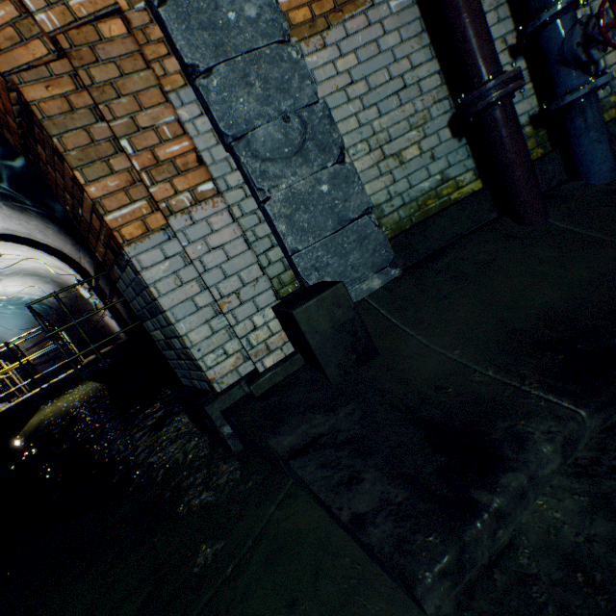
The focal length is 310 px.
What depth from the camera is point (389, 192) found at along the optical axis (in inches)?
91.3

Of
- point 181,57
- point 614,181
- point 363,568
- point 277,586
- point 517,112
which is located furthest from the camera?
point 517,112

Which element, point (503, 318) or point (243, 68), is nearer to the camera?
point (503, 318)

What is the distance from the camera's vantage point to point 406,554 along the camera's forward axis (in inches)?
34.5

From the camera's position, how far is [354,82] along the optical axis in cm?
217

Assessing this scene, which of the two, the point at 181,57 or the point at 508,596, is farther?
the point at 181,57

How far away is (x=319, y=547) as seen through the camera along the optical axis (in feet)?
3.85

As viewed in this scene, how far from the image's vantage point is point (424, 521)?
3.06 feet

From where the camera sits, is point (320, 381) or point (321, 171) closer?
point (320, 381)

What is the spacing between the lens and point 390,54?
2170 mm

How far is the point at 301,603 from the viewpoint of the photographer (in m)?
1.05

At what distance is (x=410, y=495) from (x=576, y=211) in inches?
86.6

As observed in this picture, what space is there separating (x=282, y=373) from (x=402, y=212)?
1511 mm

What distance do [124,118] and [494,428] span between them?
231cm

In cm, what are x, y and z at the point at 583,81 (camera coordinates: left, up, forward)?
(-178, 146, 198)

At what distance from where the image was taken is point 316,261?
203cm

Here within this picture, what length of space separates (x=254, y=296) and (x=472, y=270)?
1.44 metres

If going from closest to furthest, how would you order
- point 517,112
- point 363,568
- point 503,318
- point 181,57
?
point 363,568
point 503,318
point 181,57
point 517,112

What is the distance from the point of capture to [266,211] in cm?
195

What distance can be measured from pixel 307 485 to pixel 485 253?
6.00ft

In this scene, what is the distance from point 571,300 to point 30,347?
20028 mm

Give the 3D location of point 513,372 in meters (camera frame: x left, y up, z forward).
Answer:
(-0.87, -0.27, 1.30)

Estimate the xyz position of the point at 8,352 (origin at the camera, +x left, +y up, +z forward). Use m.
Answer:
(22.21, -3.31, 22.81)
